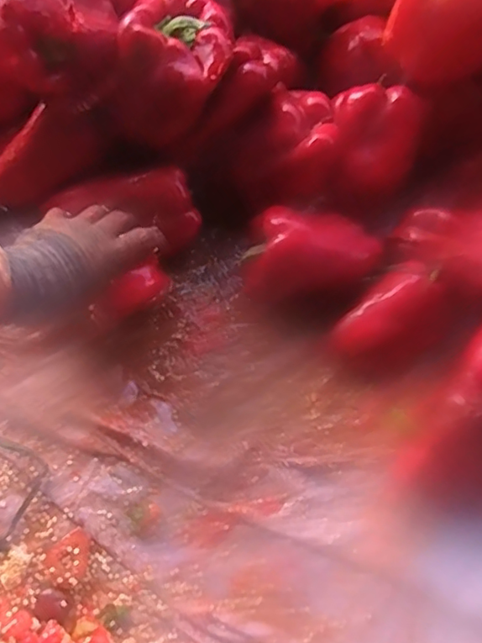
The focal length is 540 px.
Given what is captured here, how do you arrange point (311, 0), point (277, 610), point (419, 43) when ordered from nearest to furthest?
point (277, 610) < point (419, 43) < point (311, 0)

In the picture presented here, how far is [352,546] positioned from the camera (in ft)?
1.509

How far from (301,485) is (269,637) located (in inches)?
4.91

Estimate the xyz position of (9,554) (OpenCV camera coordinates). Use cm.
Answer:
(-19.8, 19.9, 44.3)

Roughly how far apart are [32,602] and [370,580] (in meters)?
0.283

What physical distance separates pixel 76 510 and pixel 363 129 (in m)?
0.433

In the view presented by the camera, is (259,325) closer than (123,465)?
No

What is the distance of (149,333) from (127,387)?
0.192ft

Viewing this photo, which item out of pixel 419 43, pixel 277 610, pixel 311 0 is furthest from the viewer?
pixel 311 0

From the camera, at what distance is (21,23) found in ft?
1.435

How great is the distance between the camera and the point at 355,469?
0.485 meters

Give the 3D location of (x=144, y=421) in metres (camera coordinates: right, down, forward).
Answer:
(-0.090, 0.094, 0.495)

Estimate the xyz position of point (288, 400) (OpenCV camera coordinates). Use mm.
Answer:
(44, 75, 505)

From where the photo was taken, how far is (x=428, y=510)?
47.4cm

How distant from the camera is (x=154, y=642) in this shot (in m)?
0.428

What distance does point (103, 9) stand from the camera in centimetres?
48.7

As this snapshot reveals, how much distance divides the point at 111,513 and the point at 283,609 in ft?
0.544

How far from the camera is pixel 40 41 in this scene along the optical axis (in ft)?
1.464

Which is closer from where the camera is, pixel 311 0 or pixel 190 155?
pixel 190 155

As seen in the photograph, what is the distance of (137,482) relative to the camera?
0.474m

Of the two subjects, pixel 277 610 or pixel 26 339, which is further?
pixel 26 339

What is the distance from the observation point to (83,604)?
0.434 meters

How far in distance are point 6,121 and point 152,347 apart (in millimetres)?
273
